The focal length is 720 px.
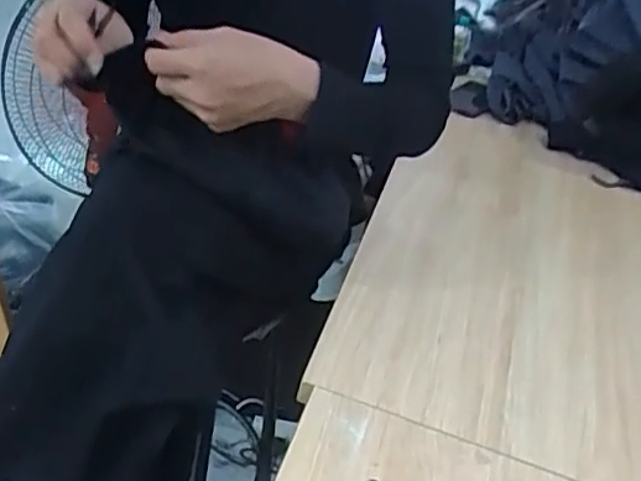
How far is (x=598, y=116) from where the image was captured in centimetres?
109.5

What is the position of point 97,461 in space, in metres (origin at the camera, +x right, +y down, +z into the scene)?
(-0.223, 0.221, 0.705)

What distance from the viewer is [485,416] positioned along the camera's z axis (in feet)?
2.16

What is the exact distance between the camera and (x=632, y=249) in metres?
0.92

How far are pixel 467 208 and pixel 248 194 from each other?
0.34 meters

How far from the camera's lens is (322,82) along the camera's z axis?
0.71m

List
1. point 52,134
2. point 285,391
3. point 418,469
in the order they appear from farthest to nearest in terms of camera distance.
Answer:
point 285,391
point 52,134
point 418,469

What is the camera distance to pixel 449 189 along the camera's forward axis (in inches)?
38.85

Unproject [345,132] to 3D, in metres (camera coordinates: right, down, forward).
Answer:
(0.027, -0.117, 0.783)

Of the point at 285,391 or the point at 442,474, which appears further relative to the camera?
the point at 285,391

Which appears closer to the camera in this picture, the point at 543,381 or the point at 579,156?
the point at 543,381

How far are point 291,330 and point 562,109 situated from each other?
0.63m

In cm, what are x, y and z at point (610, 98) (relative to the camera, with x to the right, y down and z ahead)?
(41.4, -20.4, 107.0)

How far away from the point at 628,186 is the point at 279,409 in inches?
32.10

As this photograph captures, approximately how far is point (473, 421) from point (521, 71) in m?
0.77

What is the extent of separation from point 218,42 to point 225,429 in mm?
1054

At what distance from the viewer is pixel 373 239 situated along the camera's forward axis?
842 millimetres

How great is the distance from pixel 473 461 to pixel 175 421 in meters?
0.27

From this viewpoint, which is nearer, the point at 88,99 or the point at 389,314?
the point at 389,314

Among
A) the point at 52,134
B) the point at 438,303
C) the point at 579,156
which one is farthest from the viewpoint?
the point at 52,134

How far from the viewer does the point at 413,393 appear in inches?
25.72

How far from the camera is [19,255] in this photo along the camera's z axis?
158.9 cm

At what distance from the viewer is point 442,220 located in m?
0.92
